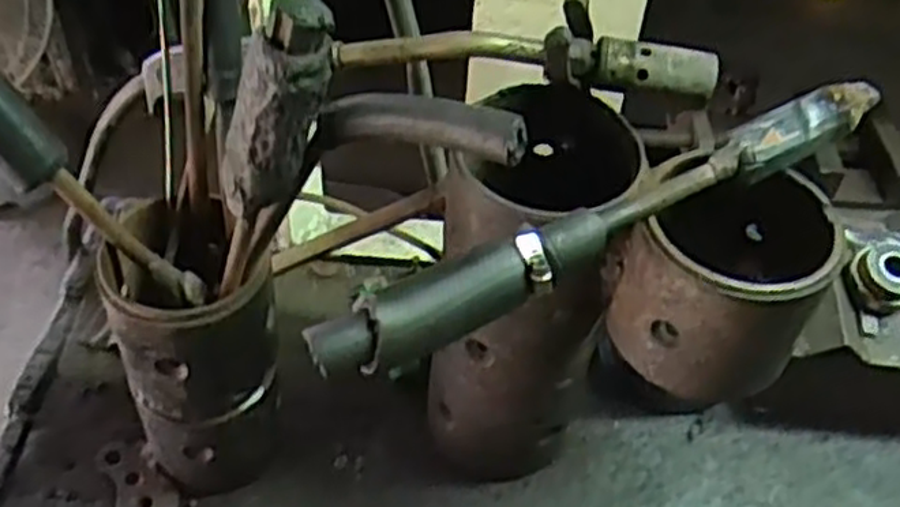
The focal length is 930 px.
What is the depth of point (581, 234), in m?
0.369
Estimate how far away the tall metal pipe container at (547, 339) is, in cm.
49.4
